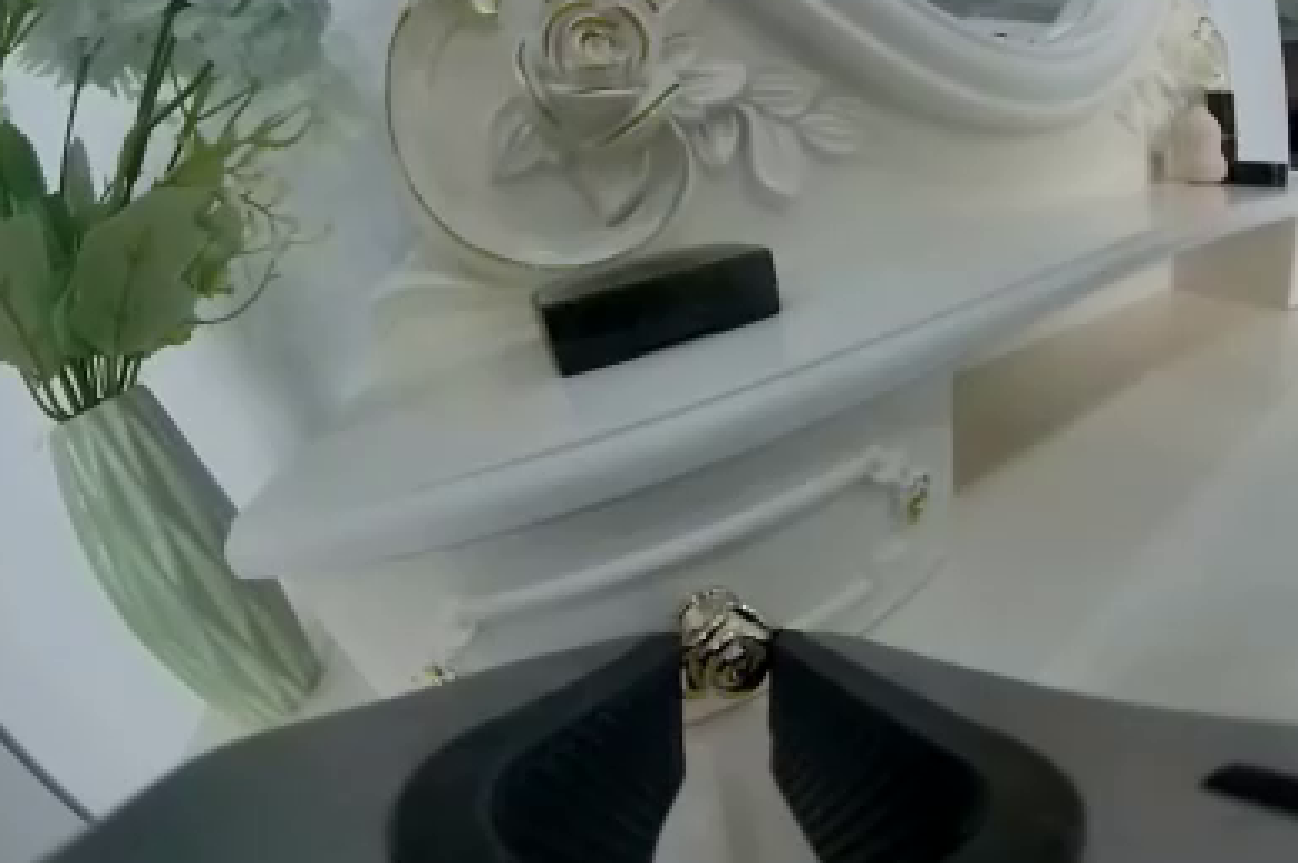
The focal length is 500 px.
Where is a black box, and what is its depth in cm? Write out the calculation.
Pixel: (657, 312)
Opposite edges: (545, 337), (773, 270)
Apparent size = sqrt((773 - 545)^2 + (337 - 270)^2) = 238 px
Actual size ≈ 6.2 cm
Distance = focal length * actual size / apparent size = 500 * 6.2 / 238 = 13.0 cm
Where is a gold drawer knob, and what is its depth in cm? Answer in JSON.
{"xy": [720, 647], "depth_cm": 10.1}
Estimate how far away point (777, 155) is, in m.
0.220
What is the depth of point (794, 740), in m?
0.090
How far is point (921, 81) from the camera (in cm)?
21.9
